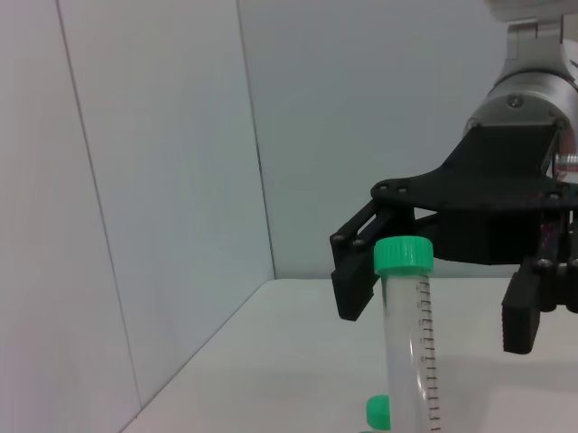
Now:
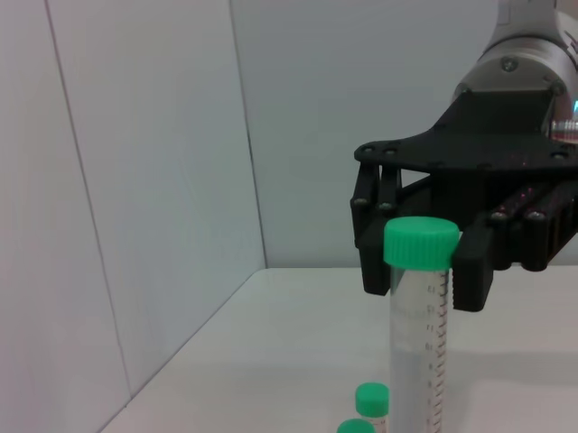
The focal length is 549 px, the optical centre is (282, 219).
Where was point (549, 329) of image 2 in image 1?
[561, 340]
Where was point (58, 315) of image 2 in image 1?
[70, 326]
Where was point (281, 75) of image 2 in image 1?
[290, 86]
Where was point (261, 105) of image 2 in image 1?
[270, 117]
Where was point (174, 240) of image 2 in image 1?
[184, 251]
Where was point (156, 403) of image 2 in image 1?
[167, 414]
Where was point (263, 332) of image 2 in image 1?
[272, 343]
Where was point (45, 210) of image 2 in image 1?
[58, 222]
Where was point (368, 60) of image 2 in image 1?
[377, 71]
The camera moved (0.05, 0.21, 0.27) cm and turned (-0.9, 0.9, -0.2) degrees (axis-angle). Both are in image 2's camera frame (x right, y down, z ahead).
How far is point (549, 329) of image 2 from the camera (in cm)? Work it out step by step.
Match in image 1: (561, 340)
Lens distortion: small
Without the rotation = (561, 340) rotated by (0.9, -0.9, 0.2) degrees = (549, 331)
Parallax in y = 331 - 329 = 2 px, too small to triangulate
Depth ≈ 58.9 cm
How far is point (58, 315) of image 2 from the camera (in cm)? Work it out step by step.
Match in image 1: (70, 326)
Lens distortion: small
Without the rotation = (70, 326) rotated by (0.9, -0.9, 0.2) degrees = (60, 317)
Parallax in x = 60 - 58 = 2 px, too small to triangulate
Depth ≈ 45.3 cm
